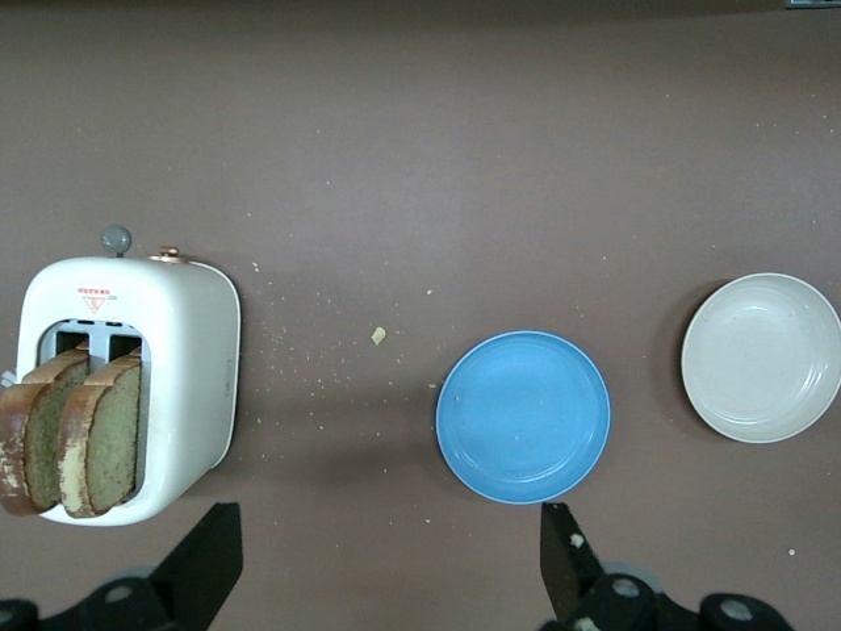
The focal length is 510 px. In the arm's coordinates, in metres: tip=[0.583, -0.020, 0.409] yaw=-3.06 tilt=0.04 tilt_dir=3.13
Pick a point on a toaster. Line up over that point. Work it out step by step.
Toaster: pixel (171, 305)
Where the gripper would land: (400, 342)
Error right in the image ≈ -0.184 m
Error up in the image ≈ 0.055 m
Image right, in the arm's axes = (cos(yaw), sin(yaw)) = (cos(-3.06), sin(-3.06)) = (-0.997, -0.082)
Image up, in the arm's axes = (-sin(yaw), cos(yaw)) = (0.082, -0.997)
Move = error right × image right + error up × image up = -0.184 × (-0.997, -0.082) + 0.055 × (0.082, -0.997) = (0.188, -0.040) m
Goal = tip + move = (0.583, -0.020) + (0.188, -0.040) = (0.771, -0.060) m
Distance to move = √(0.188² + (-0.040)²) = 0.192 m
Lined up to begin with (within 0.02 m)? 0.192 ≥ 0.02, so no
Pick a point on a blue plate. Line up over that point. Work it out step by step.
Blue plate: pixel (523, 404)
Where the gripper would land: (400, 342)
Error right in the image ≈ 0.140 m
Error up in the image ≈ -0.075 m
Image right, in the arm's axes = (cos(yaw), sin(yaw)) = (cos(-3.06), sin(-3.06)) = (-0.997, -0.082)
Image up, in the arm's axes = (-sin(yaw), cos(yaw)) = (0.082, -0.997)
Move = error right × image right + error up × image up = 0.140 × (-0.997, -0.082) + (-0.075) × (0.082, -0.997) = (-0.146, 0.063) m
Goal = tip + move = (0.583, -0.020) + (-0.146, 0.063) = (0.437, 0.043) m
Distance to move = √((-0.146)² + 0.063²) = 0.159 m
Lined up to begin with (within 0.02 m)? 0.159 ≥ 0.02, so no
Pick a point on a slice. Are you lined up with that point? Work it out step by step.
Slice: pixel (97, 434)
Where the gripper would land: (400, 342)
Error right in the image ≈ -0.210 m
Error up in the image ≈ -0.030 m
Image right, in the arm's axes = (cos(yaw), sin(yaw)) = (cos(-3.06), sin(-3.06)) = (-0.997, -0.082)
Image up, in the arm's axes = (-sin(yaw), cos(yaw)) = (0.082, -0.997)
Move = error right × image right + error up × image up = -0.210 × (-0.997, -0.082) + (-0.030) × (0.082, -0.997) = (0.207, 0.047) m
Goal = tip + move = (0.583, -0.020) + (0.207, 0.047) = (0.790, 0.027) m
Distance to move = √(0.207² + 0.047²) = 0.212 m
Lined up (within 0.02 m)? 0.212 ≥ 0.02, so no
